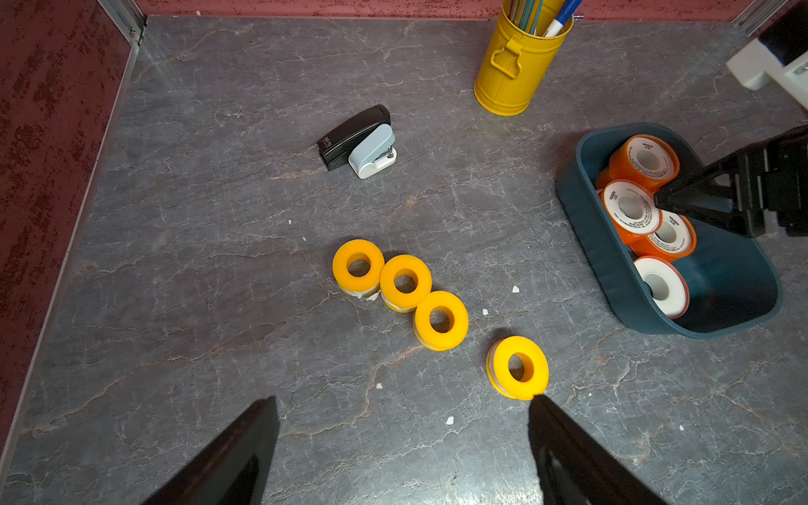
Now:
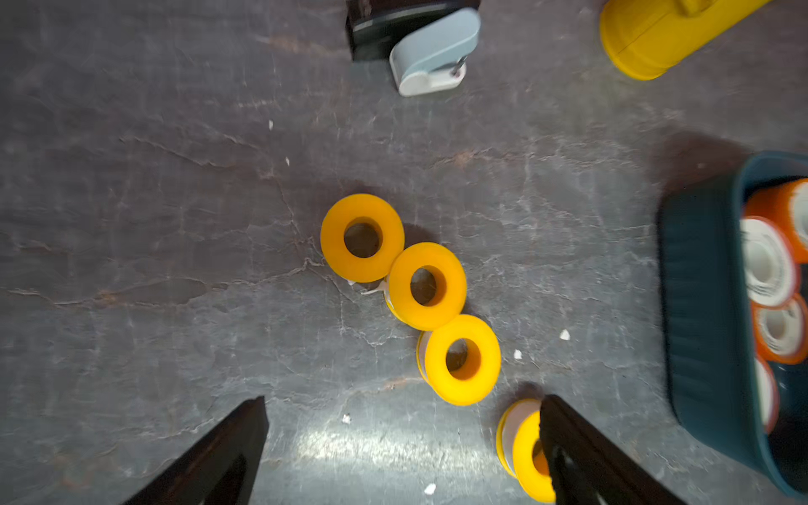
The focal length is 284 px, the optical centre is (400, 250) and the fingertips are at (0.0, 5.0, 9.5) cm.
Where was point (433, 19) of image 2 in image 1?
[366, 135]
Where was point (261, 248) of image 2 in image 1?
[300, 293]
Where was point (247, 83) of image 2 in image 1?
[271, 204]
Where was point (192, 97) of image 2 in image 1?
[243, 222]
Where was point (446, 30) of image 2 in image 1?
[374, 138]
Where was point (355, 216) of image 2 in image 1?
[350, 254]
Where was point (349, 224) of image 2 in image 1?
[348, 259]
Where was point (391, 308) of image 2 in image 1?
[387, 303]
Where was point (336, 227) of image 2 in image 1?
[341, 264]
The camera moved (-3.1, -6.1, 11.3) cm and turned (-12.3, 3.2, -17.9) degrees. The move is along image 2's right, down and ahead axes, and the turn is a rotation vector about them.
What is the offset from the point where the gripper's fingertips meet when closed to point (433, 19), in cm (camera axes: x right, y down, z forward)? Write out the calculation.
Match in image 1: (366, 135)
Lens distortion: small, but non-square pixels can throw off triangulation
Depth by eye ~ 21.0 cm
Right of the camera ~ 2.4 cm
Down from the camera ~ -16.0 cm
Offset = (right, down, depth) - fingertips = (2.4, -16.0, 21.0) - (0.0, 5.0, 9.5) = (2.4, -21.0, 11.5) cm
Would closing now pinch that exact spot? no
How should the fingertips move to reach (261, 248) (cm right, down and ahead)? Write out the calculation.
Match in image 1: (300, 293)
Lens distortion: small, but non-square pixels can throw off triangulation
Depth by eye ~ 20.4 cm
Right of the camera = (x - centre x) * depth / focal length = (261 - 400) * 20.4 / 284 = -10.0 cm
Down from the camera = (y - centre y) * depth / focal length = (248 - 250) * 20.4 / 284 = -0.1 cm
Offset = (right, down, depth) - fingertips = (-10.0, -0.1, 20.4) - (0.0, 5.0, 9.5) = (-10.0, -5.1, 10.9) cm
Would closing now pinch that exact spot? no
